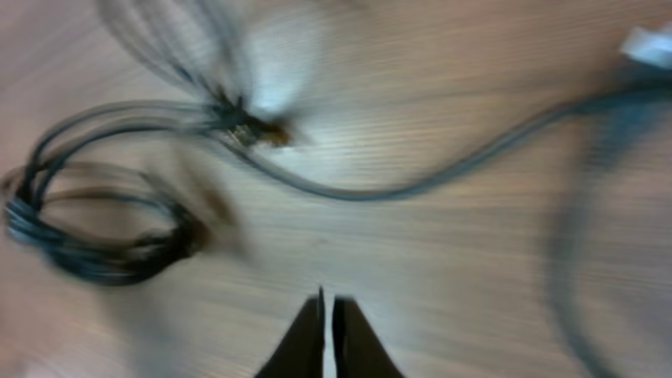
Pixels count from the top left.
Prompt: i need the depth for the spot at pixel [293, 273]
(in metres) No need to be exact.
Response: about 0.22 m

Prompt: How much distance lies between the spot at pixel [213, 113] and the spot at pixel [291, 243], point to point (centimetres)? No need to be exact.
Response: about 10 cm

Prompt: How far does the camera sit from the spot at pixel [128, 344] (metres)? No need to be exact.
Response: about 0.34 m

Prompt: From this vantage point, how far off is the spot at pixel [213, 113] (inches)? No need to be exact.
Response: about 9 in

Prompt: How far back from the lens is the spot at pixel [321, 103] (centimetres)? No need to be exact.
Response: about 19 cm

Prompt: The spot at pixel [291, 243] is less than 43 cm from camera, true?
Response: yes

